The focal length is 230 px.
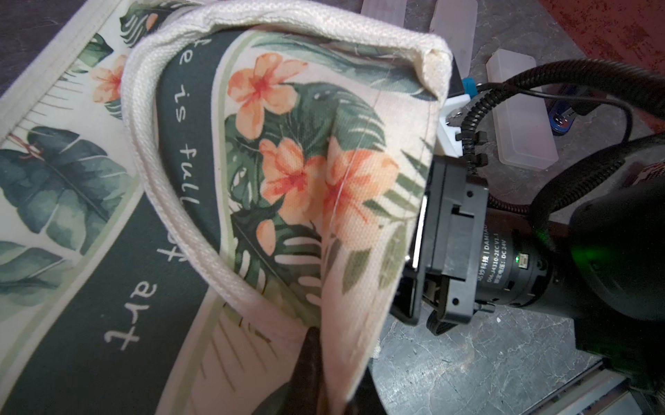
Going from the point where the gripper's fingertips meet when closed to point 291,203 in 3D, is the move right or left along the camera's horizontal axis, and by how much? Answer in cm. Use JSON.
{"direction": "left", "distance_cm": 1.7}

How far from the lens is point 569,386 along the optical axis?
24.9 cm

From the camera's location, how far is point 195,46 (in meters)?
0.126

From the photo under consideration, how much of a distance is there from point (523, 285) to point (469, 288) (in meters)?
0.051

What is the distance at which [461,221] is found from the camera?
105 mm

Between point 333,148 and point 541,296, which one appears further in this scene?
point 541,296

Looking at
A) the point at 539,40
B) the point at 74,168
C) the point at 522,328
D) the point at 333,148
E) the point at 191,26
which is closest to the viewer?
the point at 333,148

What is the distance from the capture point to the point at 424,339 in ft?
0.809

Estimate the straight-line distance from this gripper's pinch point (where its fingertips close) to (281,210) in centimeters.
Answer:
5.4

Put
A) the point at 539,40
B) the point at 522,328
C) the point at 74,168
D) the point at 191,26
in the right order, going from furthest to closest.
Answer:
the point at 539,40
the point at 522,328
the point at 74,168
the point at 191,26

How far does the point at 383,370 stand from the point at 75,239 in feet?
0.857

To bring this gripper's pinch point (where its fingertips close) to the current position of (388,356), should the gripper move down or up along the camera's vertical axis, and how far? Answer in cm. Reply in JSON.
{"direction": "down", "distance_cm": 9.3}

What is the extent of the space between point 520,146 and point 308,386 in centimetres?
39.7

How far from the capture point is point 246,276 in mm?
116

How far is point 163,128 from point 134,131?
1.5 centimetres

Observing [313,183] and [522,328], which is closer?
[313,183]

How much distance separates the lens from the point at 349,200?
7.9 centimetres

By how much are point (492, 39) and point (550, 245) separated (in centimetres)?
47.9

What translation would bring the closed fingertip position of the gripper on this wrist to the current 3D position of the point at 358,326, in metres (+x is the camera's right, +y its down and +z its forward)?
(0.008, -0.018, -0.028)

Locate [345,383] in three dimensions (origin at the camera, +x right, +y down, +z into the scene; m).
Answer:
(0.004, 0.045, 0.064)

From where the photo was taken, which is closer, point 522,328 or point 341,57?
point 341,57

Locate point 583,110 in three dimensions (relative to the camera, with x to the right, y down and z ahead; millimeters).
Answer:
(369, -129, 338)

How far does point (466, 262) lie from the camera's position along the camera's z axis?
104 millimetres

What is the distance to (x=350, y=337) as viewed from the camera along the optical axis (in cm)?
6.6

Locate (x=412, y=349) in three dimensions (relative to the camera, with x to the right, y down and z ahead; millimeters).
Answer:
(86, 141, 242)

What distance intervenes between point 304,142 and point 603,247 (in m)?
0.145

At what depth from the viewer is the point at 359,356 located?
0.064 m
